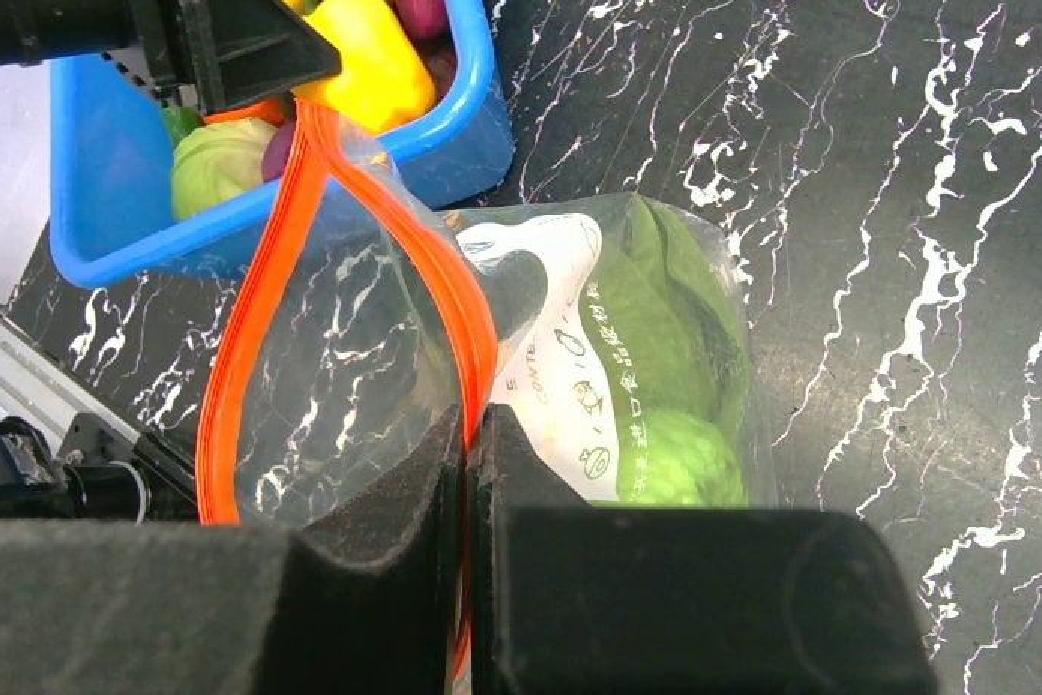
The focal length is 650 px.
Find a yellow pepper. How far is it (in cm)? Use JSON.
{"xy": [382, 90], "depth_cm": 35.5}
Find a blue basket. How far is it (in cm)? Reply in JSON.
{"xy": [129, 222], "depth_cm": 44.4}
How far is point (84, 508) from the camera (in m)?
0.445
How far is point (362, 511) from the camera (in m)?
0.088
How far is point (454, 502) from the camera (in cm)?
11.1
